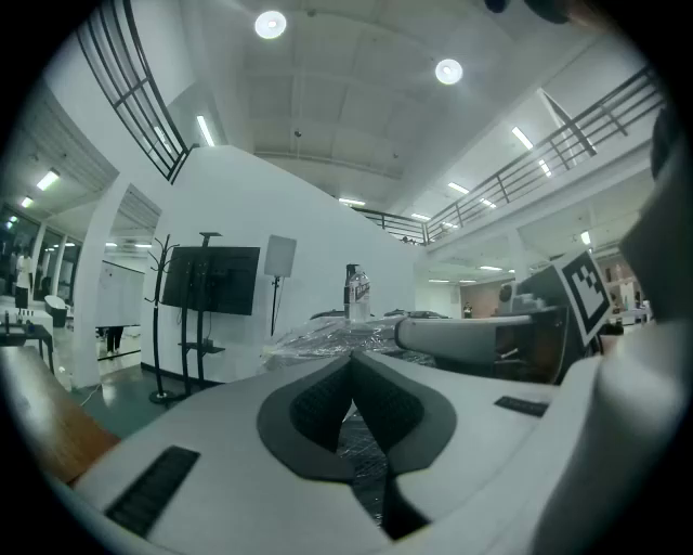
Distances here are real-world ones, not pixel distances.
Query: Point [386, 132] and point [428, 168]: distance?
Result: The direct distance between point [386, 132] and point [428, 168] works out to 1.71 metres.
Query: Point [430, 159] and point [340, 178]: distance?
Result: The direct distance between point [430, 159] and point [340, 178] works out to 3.30 metres.
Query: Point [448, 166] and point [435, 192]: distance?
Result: The direct distance between point [448, 166] and point [435, 192] works out to 1.50 metres.
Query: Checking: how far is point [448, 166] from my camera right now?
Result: The camera is separated from point [448, 166] by 3.70 metres.
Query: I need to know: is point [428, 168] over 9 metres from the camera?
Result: no
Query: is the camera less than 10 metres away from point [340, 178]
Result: yes
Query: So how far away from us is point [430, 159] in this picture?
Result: Point [430, 159] appears at a camera distance of 4.12 metres.
